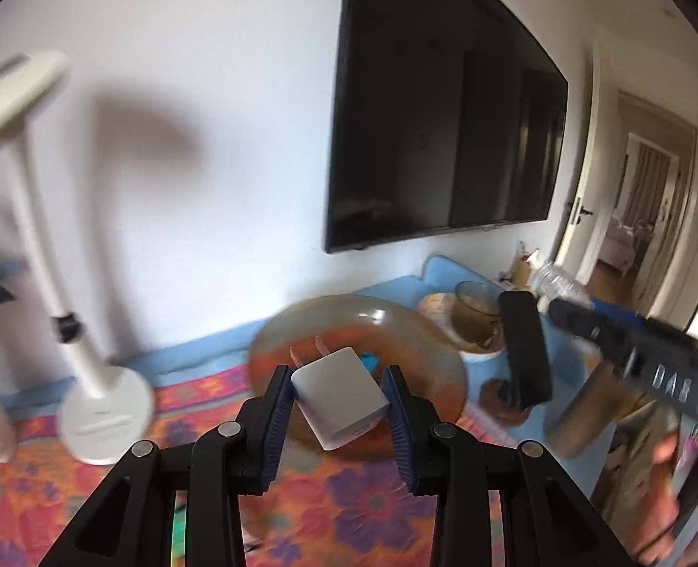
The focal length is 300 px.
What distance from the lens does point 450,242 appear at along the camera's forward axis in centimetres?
74.4

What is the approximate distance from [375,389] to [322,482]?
0.240 metres

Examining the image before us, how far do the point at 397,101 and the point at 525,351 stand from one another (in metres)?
0.372

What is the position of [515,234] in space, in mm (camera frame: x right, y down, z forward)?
(650, -196, 1020)

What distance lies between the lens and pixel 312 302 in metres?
0.426

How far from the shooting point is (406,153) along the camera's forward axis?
0.389 meters

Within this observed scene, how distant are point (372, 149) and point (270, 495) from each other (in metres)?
0.419

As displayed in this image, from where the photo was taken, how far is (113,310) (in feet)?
1.069

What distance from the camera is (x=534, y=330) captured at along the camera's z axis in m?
0.359

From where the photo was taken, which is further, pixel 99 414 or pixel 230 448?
pixel 99 414

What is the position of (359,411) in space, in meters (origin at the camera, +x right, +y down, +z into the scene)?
(0.004, 0.043, 0.094)

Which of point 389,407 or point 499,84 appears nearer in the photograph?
point 389,407

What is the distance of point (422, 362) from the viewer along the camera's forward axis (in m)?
0.409

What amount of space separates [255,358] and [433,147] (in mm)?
393

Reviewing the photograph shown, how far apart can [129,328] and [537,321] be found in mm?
600

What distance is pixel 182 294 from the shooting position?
1.277 ft

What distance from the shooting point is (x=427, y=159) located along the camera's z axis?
0.420m

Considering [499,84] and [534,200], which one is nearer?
[499,84]

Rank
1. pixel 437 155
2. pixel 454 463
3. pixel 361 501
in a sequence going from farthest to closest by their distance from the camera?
pixel 437 155
pixel 361 501
pixel 454 463

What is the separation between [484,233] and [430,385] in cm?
63.0

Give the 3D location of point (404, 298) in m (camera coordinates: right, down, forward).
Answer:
(0.116, 0.030, 0.611)

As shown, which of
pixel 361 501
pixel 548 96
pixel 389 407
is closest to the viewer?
pixel 389 407

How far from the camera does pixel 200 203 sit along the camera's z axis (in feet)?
1.150
